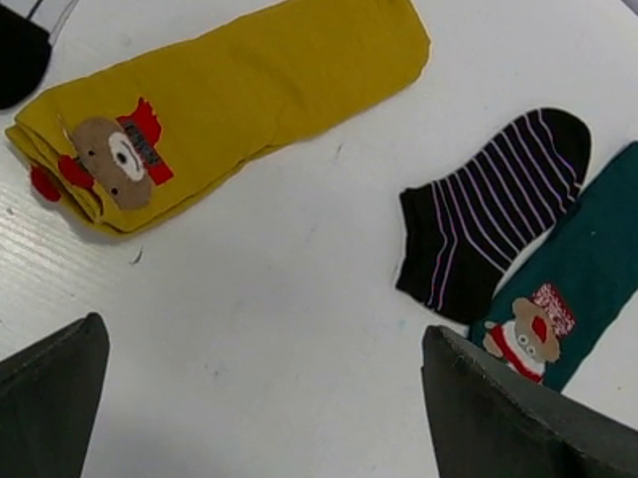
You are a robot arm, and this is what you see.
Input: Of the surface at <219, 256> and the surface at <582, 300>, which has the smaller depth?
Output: surface at <219, 256>
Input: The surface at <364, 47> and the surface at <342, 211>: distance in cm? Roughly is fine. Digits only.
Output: 11
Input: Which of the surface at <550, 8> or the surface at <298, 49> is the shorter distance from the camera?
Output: surface at <298, 49>
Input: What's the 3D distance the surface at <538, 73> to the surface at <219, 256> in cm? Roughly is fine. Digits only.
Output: 29
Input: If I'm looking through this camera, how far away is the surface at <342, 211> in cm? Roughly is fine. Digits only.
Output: 40
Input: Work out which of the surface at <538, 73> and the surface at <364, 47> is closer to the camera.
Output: surface at <364, 47>
